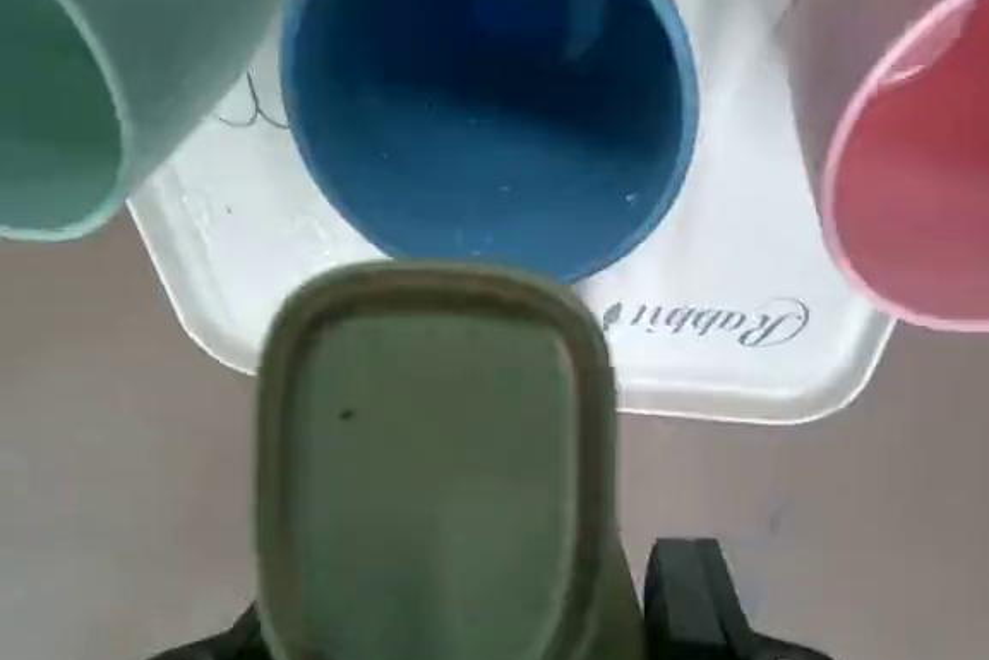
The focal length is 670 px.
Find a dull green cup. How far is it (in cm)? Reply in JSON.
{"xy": [131, 26], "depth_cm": 12.9}
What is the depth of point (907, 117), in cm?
19.9
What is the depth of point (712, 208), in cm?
24.7
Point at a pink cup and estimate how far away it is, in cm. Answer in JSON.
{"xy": [943, 43], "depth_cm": 19.9}
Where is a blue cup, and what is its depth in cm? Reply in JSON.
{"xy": [492, 107], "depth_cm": 19.7}
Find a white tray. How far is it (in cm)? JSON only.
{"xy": [729, 318], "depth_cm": 28.0}
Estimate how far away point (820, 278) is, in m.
0.262
